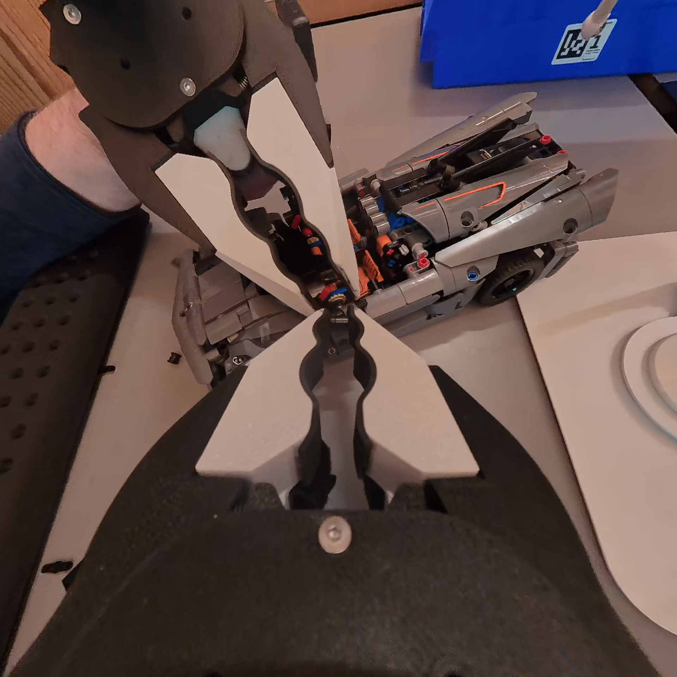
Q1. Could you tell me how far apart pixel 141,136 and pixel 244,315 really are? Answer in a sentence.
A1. They're about 9.3cm apart.

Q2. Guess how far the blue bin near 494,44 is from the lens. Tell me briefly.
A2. About 28.3cm from the camera.

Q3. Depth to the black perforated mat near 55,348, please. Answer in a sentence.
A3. I'd estimate 22.4cm.

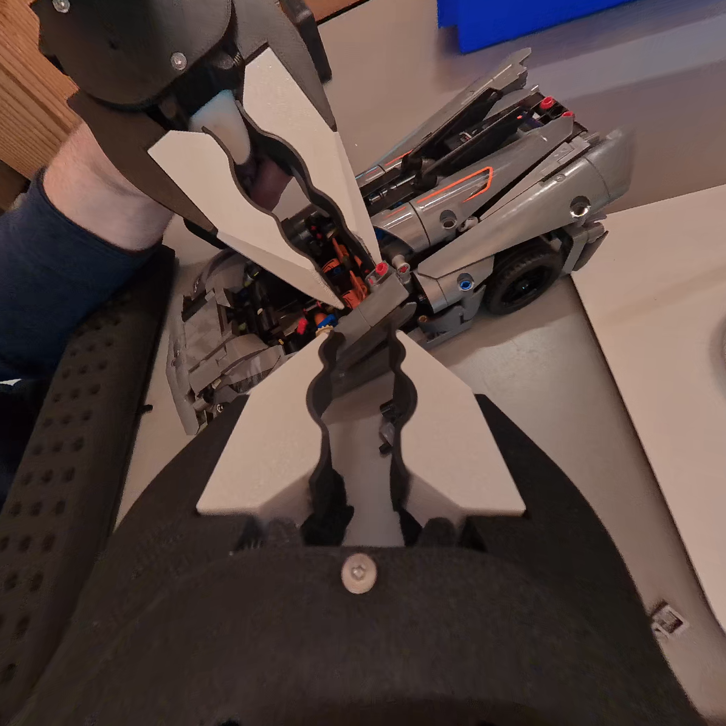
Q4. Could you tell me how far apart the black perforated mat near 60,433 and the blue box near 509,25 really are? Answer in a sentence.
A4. They're about 51.9cm apart.

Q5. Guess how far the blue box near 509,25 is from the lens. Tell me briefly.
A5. About 27.7cm from the camera.

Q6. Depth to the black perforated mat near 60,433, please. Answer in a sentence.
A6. I'd estimate 23.8cm.

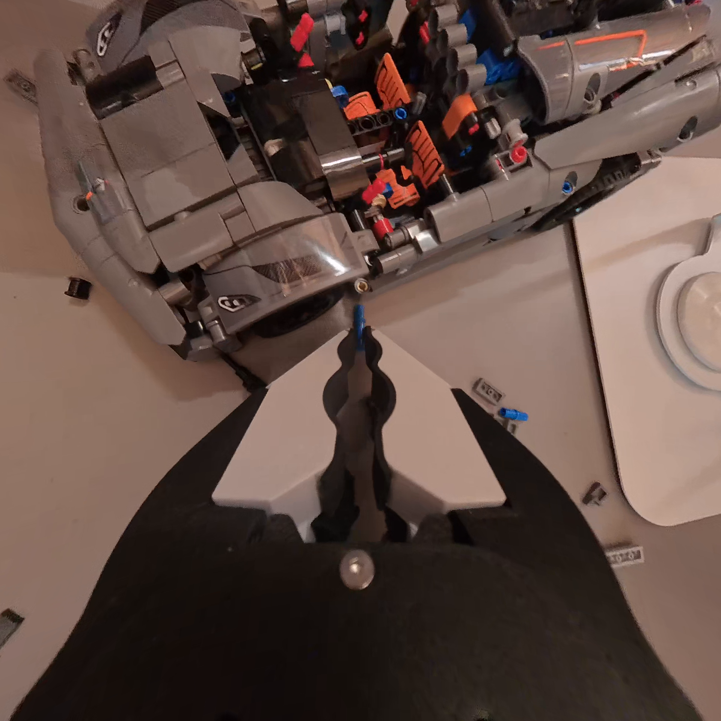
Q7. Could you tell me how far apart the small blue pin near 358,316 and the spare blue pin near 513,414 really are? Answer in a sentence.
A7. They're about 9.7cm apart.

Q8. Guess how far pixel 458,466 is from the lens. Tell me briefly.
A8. About 7.1cm from the camera.

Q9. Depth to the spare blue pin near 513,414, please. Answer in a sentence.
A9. I'd estimate 16.1cm.

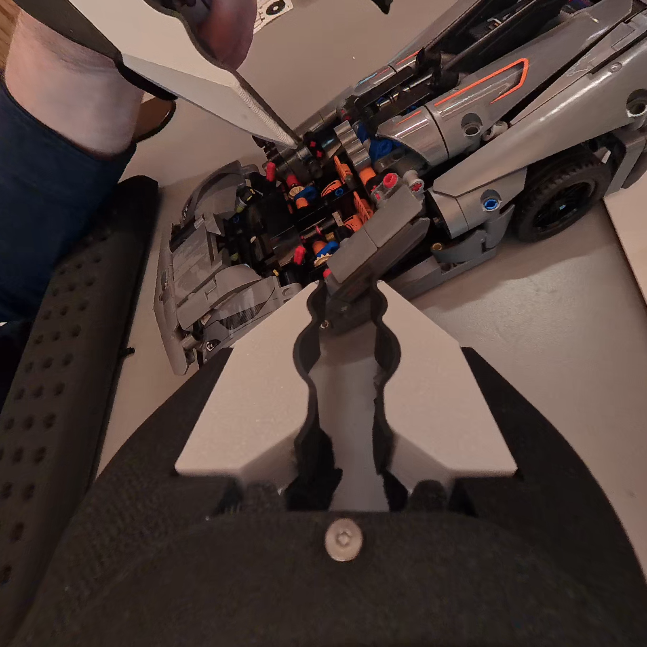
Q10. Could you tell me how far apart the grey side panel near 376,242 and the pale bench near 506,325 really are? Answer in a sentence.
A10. They're about 8.0cm apart.

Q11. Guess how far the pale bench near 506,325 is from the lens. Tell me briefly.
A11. About 15.6cm from the camera.

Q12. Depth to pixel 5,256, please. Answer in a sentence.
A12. I'd estimate 27.6cm.

